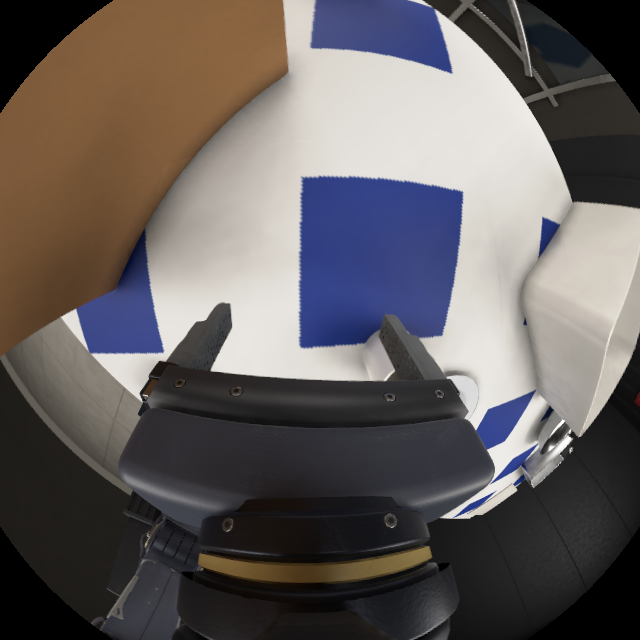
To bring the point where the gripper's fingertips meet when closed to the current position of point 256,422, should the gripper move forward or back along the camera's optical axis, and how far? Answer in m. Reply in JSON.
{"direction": "back", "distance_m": 0.104}

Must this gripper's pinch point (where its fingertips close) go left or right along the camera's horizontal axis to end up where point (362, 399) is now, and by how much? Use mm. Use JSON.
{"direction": "right", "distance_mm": 23}

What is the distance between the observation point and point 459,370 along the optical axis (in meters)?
0.37

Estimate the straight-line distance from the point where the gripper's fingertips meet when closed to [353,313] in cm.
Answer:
15.7

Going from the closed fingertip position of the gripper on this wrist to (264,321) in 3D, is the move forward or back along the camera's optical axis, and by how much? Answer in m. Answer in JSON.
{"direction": "forward", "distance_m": 0.142}

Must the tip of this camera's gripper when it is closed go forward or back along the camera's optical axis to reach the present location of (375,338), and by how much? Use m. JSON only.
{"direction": "forward", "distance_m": 0.143}

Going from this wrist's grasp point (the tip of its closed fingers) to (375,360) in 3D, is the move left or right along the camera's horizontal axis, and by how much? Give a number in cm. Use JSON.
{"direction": "right", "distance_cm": 7.8}

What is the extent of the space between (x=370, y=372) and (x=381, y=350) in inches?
1.29

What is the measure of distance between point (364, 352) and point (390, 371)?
85 millimetres

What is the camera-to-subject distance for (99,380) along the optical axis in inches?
49.06

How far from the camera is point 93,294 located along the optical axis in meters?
0.20

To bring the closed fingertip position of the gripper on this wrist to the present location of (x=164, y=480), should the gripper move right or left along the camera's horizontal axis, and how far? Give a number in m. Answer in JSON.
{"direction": "left", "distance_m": 0.028}

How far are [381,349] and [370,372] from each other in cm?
3.4

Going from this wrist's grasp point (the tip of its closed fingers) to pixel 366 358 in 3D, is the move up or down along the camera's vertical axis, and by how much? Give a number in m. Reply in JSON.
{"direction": "down", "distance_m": 0.052}

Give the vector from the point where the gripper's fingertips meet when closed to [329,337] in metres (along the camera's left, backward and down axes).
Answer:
(-0.022, -0.158, 0.024)

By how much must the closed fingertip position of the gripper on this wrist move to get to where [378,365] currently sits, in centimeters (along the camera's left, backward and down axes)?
(-7.9, -10.1, 5.4)

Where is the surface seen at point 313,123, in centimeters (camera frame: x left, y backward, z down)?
(0.8, -21.1, -24.3)

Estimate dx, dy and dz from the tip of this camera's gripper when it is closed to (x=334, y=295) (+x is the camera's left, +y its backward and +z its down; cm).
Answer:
(-2.8, -13.5, -3.3)

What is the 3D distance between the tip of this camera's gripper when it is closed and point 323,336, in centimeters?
15.9

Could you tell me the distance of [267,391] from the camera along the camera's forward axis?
69 mm
